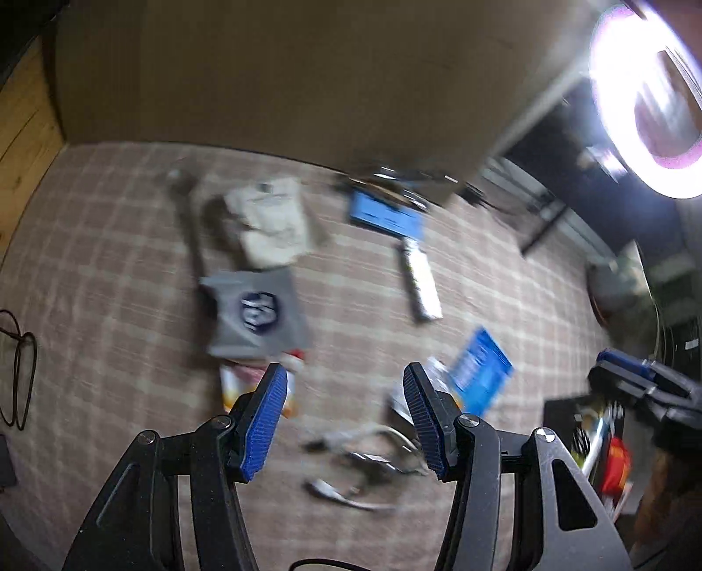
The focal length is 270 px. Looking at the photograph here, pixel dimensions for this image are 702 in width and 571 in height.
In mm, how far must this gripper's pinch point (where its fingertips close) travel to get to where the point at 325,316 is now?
94

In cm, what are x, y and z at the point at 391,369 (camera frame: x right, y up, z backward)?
(3.7, -6.4, -22.4)

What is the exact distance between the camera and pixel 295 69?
0.533 feet

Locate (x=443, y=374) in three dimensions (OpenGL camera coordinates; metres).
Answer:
(0.090, -0.076, -0.237)

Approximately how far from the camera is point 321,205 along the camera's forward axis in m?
0.248

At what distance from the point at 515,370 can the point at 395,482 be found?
189 mm

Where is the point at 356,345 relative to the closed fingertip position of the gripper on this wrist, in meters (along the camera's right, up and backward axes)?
(0.007, -0.007, -0.091)

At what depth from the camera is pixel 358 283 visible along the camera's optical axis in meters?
0.238

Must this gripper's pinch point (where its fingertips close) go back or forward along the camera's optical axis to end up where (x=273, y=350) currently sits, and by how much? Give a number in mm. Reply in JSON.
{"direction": "forward", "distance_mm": 56}

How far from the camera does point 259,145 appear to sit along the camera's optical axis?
237 millimetres

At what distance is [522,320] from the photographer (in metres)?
0.292

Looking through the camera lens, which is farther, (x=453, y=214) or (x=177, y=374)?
(x=453, y=214)

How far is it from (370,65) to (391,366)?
0.834ft

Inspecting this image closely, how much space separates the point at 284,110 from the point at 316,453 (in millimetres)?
297

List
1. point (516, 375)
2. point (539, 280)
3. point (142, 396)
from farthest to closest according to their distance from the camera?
point (539, 280) → point (516, 375) → point (142, 396)

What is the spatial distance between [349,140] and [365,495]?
32.2 centimetres

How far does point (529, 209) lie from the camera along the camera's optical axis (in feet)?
1.234

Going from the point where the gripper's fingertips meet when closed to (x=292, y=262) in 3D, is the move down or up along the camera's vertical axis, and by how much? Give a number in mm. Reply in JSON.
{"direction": "up", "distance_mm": 62}

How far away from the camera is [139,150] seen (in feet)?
0.671

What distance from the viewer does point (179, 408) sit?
165 mm

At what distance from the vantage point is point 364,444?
199mm

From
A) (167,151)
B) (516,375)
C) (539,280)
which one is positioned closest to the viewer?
(167,151)

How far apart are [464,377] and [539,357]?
0.148 m

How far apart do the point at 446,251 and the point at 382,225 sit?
0.264 ft

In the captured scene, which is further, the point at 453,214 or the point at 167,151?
the point at 453,214

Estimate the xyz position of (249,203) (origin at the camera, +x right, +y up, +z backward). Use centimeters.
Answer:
(-8.3, 7.6, -20.7)
